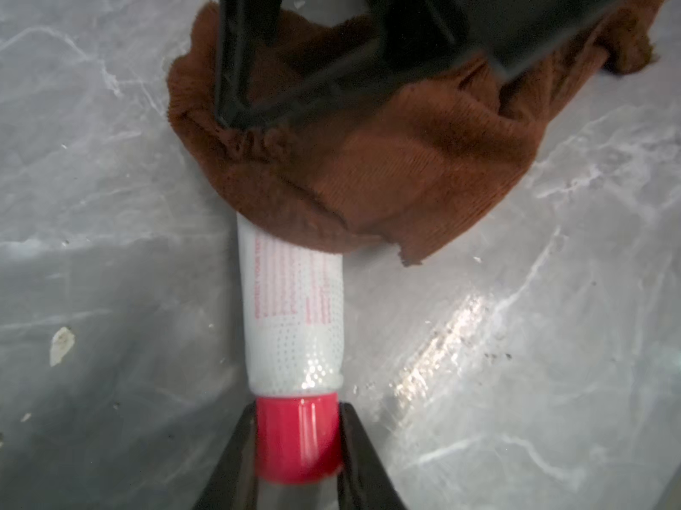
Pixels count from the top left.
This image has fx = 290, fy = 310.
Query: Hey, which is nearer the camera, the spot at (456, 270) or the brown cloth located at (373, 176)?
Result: the brown cloth located at (373, 176)
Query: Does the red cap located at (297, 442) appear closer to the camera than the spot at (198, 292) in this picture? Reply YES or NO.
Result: YES
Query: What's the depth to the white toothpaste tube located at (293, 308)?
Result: 3.6 inches
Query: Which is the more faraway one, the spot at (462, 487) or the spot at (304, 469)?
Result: the spot at (462, 487)
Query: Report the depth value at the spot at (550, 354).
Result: 4.7 inches
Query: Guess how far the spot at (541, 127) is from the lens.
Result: 4.8 inches
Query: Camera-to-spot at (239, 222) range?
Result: 4.1 inches
